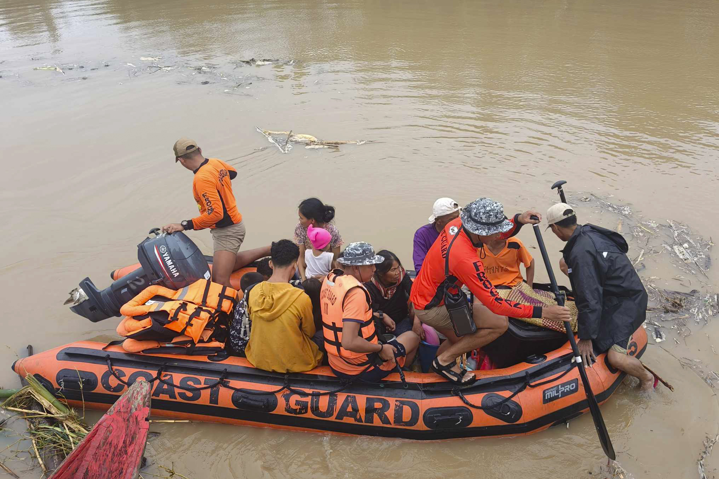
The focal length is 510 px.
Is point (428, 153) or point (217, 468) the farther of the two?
point (428, 153)

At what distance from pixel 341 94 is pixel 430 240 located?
680 centimetres

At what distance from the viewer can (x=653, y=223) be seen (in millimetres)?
6020

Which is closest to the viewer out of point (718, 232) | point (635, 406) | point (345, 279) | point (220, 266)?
point (345, 279)

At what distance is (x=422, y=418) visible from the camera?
3.48 meters

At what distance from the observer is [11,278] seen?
19.3 feet

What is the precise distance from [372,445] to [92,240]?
4.80m

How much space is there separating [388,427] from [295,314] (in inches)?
40.9

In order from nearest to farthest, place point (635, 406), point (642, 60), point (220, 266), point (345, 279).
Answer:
point (345, 279) < point (635, 406) < point (220, 266) < point (642, 60)

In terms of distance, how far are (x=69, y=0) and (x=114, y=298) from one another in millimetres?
24612

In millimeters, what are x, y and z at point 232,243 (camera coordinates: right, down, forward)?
(-1185, 34, 4719)

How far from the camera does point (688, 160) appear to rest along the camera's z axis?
731 centimetres

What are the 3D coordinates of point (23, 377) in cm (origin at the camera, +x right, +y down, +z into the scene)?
(-268, 110, 404)

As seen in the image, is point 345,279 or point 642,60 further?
point 642,60

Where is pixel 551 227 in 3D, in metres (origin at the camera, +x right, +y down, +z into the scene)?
(1.37, -0.08, 3.59)

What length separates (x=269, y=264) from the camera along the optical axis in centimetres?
411

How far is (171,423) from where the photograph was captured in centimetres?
391

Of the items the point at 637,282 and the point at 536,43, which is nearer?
the point at 637,282

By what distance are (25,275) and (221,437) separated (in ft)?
12.2

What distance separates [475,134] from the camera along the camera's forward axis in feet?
27.7

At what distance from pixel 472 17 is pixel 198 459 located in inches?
599

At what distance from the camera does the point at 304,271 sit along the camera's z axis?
4.66 meters

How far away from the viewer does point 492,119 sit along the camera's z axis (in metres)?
8.89
